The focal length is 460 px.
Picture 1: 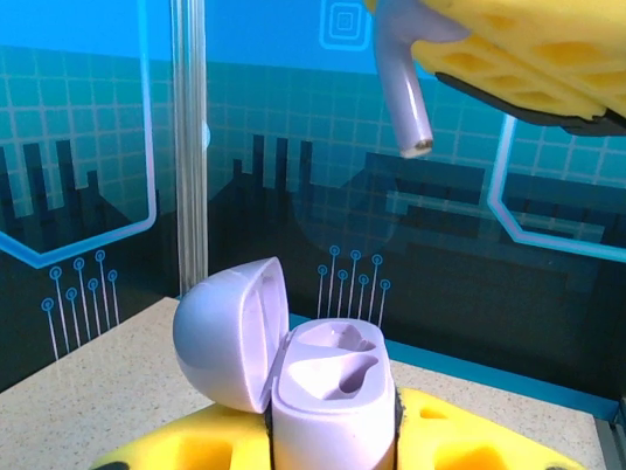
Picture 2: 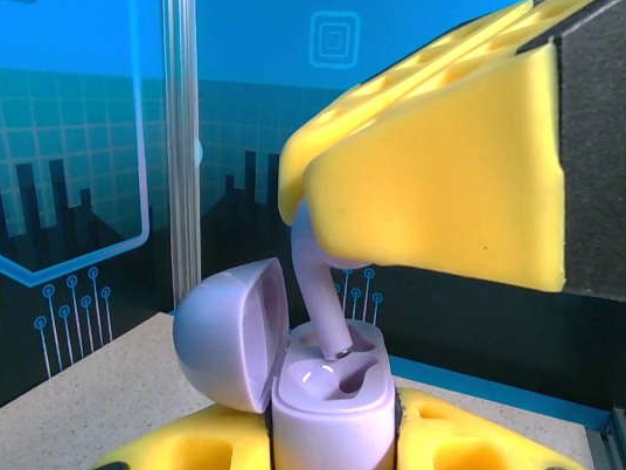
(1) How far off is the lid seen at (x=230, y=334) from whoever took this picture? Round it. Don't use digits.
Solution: seven centimetres
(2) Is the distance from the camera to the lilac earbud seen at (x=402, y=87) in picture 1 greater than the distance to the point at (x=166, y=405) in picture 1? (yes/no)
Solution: no
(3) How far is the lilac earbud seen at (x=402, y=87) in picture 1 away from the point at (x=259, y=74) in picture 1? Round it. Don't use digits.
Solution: sixty-nine centimetres
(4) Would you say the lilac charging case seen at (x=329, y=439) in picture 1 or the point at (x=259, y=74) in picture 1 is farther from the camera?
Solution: the point at (x=259, y=74) in picture 1
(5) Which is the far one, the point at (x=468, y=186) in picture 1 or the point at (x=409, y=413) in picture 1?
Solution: the point at (x=468, y=186) in picture 1
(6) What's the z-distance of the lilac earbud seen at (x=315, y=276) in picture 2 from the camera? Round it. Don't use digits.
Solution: eight centimetres
